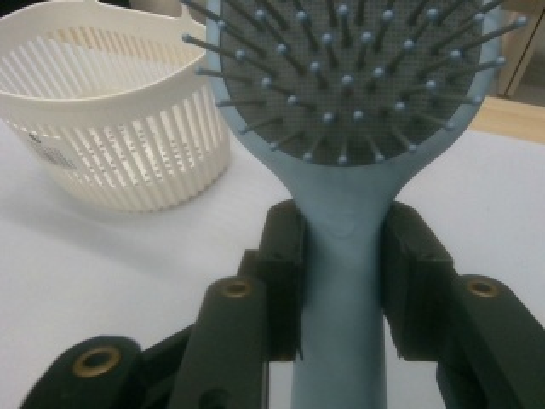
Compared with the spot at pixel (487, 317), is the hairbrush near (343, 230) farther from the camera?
yes
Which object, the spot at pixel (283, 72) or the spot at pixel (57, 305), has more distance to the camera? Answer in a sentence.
Comparing how far the spot at pixel (283, 72) and the spot at pixel (57, 305) are from the camera, the farther is the spot at pixel (57, 305).
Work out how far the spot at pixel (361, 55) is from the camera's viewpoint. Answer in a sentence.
The spot at pixel (361, 55) appears at a camera distance of 0.077 metres.
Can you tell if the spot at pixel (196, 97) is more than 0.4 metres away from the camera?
no
